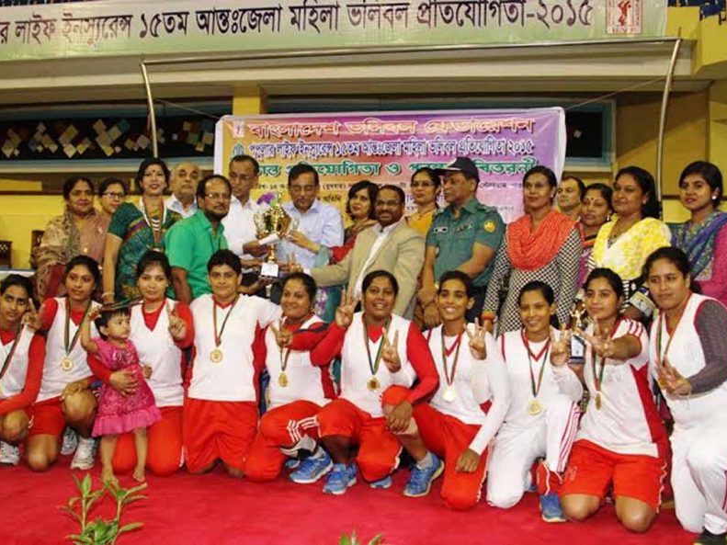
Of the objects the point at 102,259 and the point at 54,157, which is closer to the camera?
the point at 102,259

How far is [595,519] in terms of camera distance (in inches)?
140

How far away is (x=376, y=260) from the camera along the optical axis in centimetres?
467

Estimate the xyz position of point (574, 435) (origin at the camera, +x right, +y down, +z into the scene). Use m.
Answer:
(0.97, 0.75, 3.81)

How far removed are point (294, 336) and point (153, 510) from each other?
1.12 metres

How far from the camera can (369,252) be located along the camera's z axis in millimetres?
4720

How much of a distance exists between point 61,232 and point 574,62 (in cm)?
543

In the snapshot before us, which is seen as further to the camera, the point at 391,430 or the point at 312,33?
the point at 312,33

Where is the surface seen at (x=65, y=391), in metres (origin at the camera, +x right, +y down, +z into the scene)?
(-1.55, 0.62, 4.26)

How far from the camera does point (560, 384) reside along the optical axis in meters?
3.75

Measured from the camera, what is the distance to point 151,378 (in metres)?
4.33

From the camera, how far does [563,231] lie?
4.30 meters

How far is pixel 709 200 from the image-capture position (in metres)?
4.08

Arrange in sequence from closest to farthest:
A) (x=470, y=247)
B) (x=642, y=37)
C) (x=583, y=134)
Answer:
(x=470, y=247), (x=642, y=37), (x=583, y=134)

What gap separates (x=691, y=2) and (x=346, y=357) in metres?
6.78

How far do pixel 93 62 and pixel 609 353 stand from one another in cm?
741

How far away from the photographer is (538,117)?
6.18 metres

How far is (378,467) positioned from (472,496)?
508 mm

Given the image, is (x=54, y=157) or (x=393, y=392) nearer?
(x=393, y=392)

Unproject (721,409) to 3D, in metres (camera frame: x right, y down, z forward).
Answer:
(1.45, 0.55, 3.37)

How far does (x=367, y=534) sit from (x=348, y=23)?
5.56 m

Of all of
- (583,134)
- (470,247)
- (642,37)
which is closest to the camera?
(470,247)

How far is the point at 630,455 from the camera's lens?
363cm
